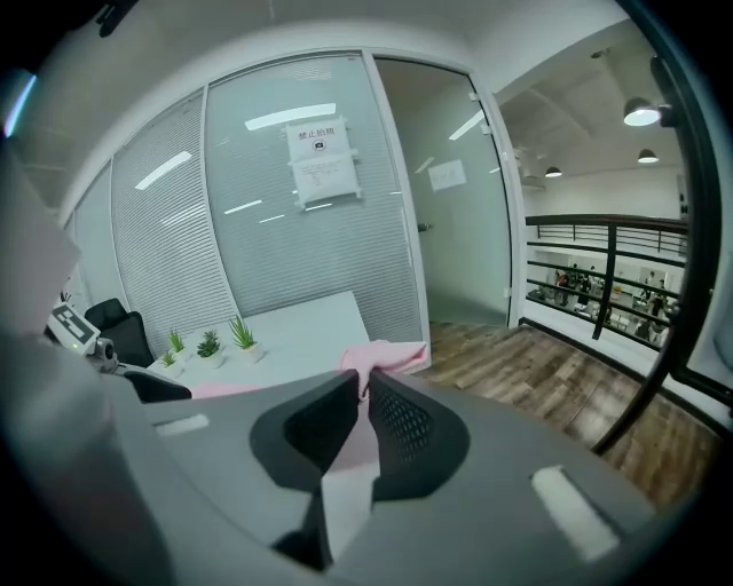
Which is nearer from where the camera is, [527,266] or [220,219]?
[220,219]

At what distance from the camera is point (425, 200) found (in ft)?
4.720

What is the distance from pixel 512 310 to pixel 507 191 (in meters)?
1.036

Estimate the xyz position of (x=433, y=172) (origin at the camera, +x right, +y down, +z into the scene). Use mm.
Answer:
(573, -981, 1271)

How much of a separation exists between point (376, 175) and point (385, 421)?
104.1 cm

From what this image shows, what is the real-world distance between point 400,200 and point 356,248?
0.374m

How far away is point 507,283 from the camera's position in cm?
124.9

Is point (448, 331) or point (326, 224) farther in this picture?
point (448, 331)

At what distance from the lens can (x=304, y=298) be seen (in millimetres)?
943

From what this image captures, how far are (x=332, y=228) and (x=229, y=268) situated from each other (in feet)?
2.068

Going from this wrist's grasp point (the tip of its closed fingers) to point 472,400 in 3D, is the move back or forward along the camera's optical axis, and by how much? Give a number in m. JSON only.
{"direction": "back", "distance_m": 0.048}

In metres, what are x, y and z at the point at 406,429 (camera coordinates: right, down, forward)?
(0.018, 0.064, 0.064)

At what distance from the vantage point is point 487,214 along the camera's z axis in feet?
3.778

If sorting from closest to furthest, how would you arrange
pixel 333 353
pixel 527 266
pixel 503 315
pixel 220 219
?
1. pixel 333 353
2. pixel 220 219
3. pixel 527 266
4. pixel 503 315

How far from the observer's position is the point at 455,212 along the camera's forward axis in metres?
1.314

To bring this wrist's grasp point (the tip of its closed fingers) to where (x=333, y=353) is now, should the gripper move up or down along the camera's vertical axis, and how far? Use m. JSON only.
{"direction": "down", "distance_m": 0.107}

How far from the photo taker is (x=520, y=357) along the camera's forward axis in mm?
972

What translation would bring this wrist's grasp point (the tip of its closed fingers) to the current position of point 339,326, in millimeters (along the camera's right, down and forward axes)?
(-77, 72, 419)

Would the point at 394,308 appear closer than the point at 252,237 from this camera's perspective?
No

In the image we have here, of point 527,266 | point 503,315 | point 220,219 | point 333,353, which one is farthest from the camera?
point 503,315

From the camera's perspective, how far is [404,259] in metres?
1.000

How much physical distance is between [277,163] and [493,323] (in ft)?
6.821

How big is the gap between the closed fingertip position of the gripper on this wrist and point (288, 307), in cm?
84.5

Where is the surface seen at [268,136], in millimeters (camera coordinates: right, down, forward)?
(-540, -829, 698)

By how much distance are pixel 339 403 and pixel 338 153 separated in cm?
105.5

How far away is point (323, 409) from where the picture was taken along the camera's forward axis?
0.217 ft

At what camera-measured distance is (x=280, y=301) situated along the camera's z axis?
921 millimetres
